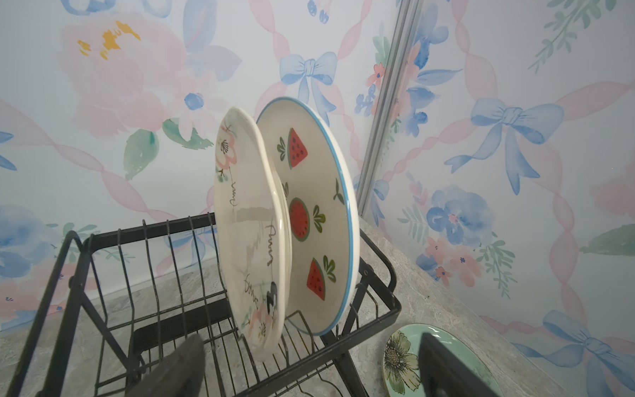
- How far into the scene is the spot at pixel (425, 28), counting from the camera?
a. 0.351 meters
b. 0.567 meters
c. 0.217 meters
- b.
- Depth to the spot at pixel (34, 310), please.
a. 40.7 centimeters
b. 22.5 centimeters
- a.
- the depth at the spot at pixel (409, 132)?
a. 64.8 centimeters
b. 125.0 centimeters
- a.
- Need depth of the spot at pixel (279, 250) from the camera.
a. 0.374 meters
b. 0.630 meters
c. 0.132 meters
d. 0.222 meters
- c.
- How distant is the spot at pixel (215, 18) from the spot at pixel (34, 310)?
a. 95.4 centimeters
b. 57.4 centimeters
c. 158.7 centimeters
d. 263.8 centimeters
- b.
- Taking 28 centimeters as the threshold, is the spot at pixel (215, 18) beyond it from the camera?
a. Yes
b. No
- a.
